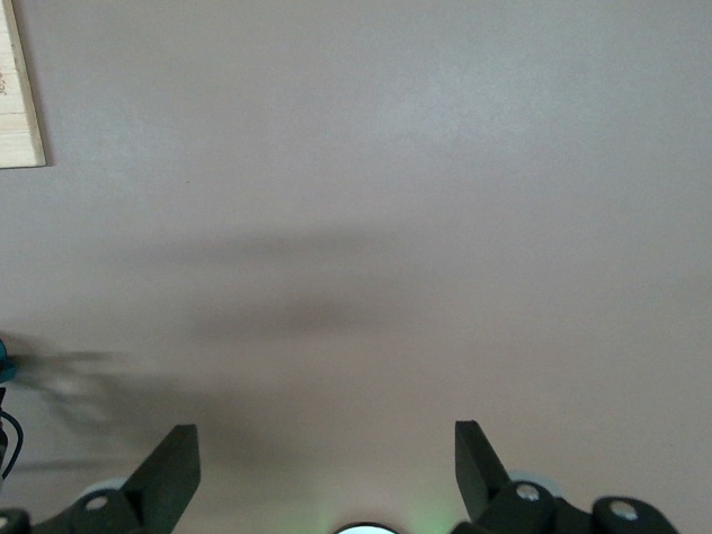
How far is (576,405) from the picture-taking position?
586 mm

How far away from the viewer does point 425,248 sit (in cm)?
55.2

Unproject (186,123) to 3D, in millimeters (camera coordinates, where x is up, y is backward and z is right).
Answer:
(177, -536, -209)

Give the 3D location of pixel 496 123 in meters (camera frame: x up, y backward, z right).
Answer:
(0.169, -0.510, 0.165)

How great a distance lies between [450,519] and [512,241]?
426mm

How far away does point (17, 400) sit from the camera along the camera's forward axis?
65.3 cm

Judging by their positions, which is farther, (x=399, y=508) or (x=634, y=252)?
(x=399, y=508)

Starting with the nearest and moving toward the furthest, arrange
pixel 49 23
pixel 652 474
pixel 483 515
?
pixel 483 515 < pixel 49 23 < pixel 652 474

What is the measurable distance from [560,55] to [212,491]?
2.495 ft

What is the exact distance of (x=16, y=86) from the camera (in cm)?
52.3

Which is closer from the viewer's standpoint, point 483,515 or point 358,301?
point 483,515

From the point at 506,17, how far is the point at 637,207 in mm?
271

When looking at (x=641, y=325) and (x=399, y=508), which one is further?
(x=399, y=508)

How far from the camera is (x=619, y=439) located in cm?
59.4

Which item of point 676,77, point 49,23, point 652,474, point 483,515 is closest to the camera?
point 483,515

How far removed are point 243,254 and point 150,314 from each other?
0.541 feet

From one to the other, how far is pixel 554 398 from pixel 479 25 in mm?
479

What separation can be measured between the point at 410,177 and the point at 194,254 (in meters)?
0.30

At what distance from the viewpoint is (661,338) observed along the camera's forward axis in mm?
556

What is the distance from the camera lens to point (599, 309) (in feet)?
1.81

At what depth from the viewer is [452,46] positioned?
19.44 inches

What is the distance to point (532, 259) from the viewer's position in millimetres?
544

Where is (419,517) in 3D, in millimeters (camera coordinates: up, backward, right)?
(-377, -649, 95)
